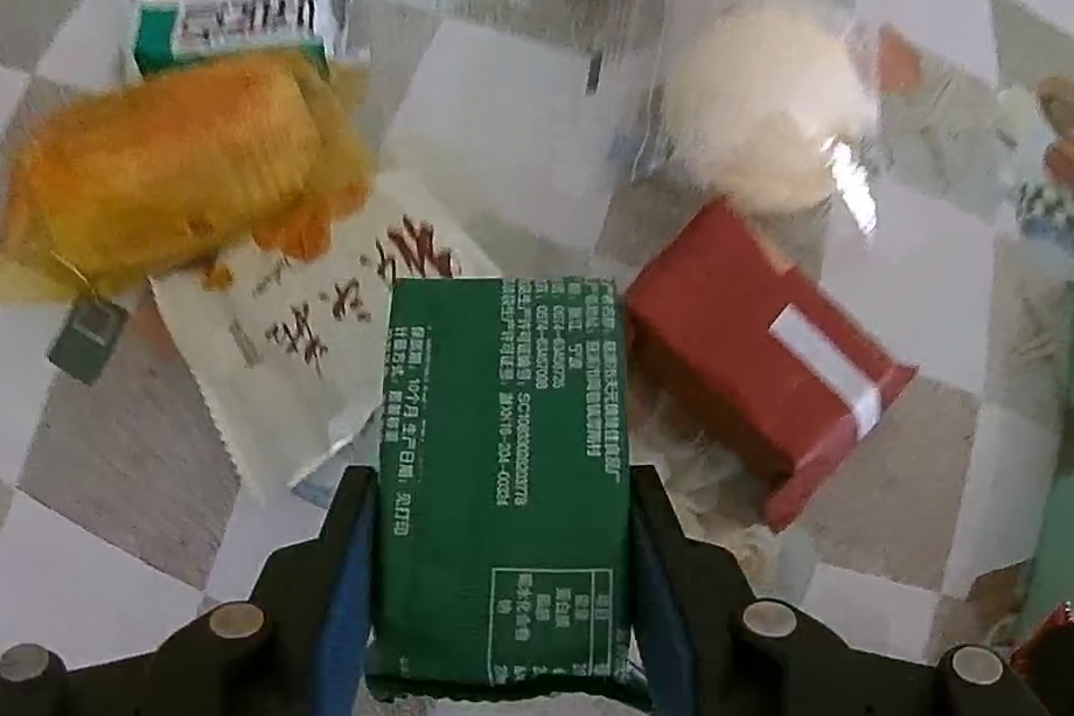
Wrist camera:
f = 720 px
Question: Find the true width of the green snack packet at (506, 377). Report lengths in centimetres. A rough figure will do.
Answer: 4 centimetres.

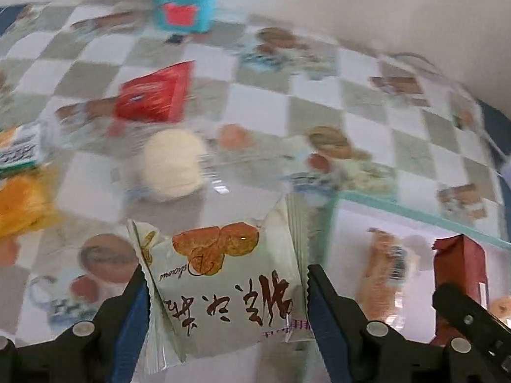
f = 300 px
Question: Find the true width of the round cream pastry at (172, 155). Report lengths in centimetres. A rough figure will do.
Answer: 5 centimetres.

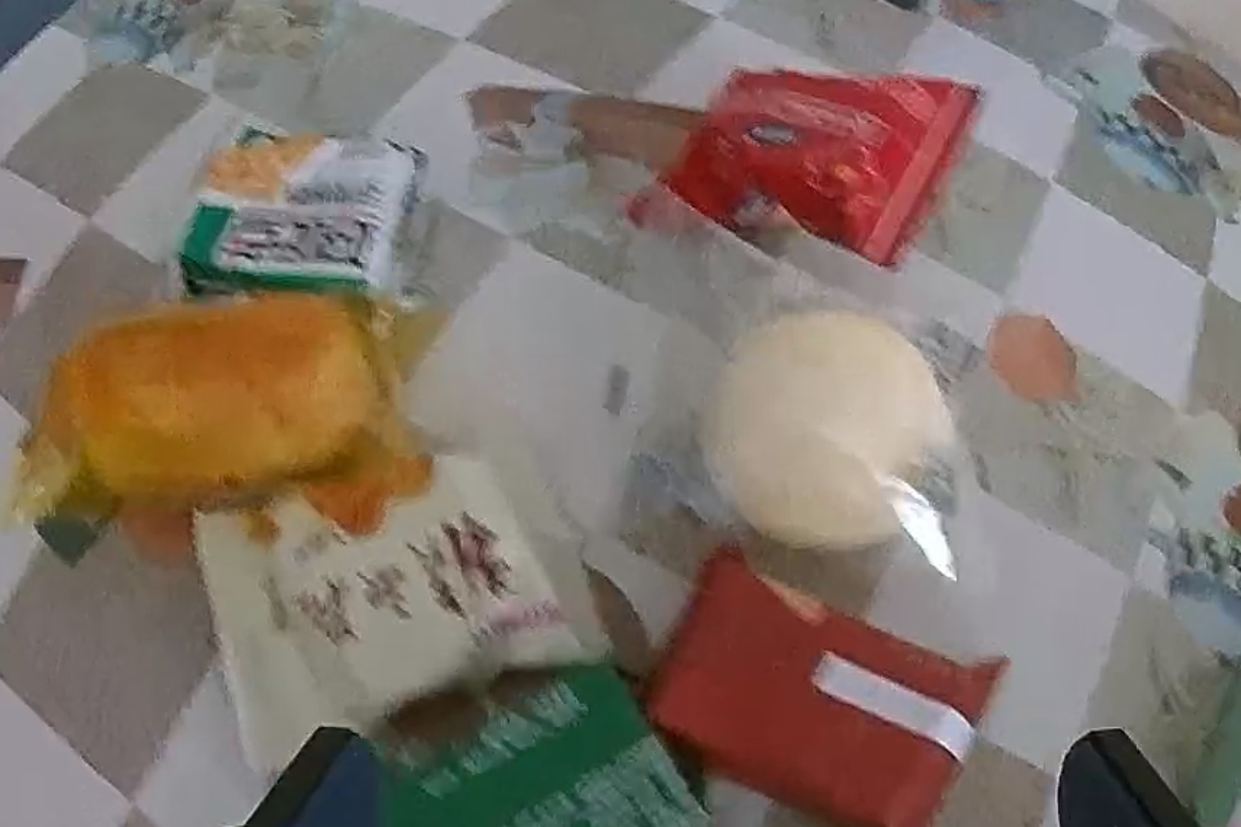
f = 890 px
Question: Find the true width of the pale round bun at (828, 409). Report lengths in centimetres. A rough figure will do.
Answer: 5 centimetres.

